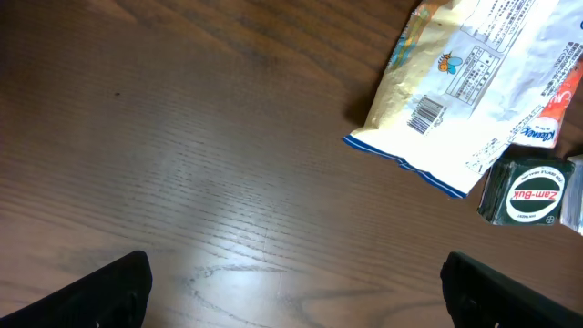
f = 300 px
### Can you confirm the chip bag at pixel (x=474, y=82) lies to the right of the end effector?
Yes

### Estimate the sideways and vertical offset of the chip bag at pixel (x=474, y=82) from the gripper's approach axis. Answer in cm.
The alignment correction needed for the chip bag at pixel (x=474, y=82) in the gripper's frame is 12.7 cm to the right and 3.3 cm up.

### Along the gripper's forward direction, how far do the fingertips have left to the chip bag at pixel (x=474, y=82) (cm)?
14.1 cm.

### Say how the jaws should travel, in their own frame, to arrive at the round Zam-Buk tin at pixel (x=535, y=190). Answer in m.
The gripper should go 0.215 m to the right, 0.063 m down and 0.154 m forward.

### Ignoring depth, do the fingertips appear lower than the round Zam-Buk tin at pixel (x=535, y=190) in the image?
Yes.

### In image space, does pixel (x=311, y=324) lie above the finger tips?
No.

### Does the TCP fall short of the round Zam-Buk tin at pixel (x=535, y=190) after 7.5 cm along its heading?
Yes

